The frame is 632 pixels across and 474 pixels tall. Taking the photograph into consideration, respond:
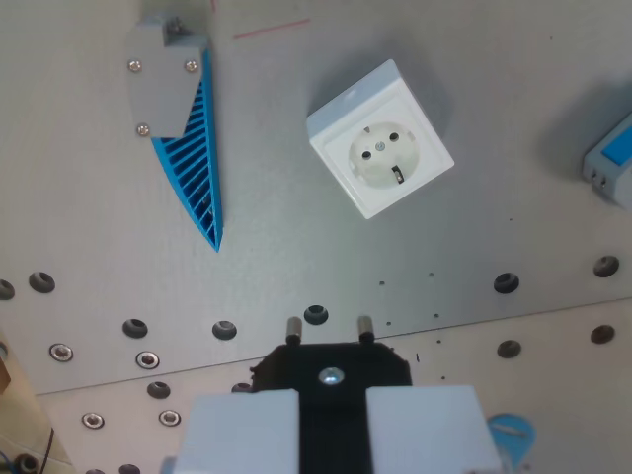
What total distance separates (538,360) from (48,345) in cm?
37.2

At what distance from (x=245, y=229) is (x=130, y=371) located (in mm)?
152

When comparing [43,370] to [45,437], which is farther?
[45,437]

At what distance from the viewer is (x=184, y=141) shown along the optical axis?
1.143ft

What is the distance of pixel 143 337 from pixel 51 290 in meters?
0.071

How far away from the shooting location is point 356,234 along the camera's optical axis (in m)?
0.411

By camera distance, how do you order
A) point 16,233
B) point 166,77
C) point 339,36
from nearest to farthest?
1. point 166,77
2. point 339,36
3. point 16,233

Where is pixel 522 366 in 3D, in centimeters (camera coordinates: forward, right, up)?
(47.2, 16.0, -9.2)

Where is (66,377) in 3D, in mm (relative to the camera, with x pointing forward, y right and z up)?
(462, -192, -98)

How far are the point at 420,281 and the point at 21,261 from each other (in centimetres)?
27.8

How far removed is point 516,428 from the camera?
502 mm

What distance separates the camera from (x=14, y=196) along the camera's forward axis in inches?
15.45

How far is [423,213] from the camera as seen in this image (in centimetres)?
40.6

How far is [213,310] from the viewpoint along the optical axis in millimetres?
436

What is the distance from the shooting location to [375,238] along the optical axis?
1.354 feet

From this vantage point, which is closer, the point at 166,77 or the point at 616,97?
the point at 166,77

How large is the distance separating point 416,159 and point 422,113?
0.027 metres

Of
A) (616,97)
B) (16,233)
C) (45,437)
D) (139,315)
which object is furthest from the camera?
(45,437)

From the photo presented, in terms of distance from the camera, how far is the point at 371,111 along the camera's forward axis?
0.323 metres

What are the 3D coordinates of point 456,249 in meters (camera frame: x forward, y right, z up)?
(0.420, 0.097, 0.000)

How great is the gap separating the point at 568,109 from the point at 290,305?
0.739ft

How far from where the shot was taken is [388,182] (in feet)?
1.142
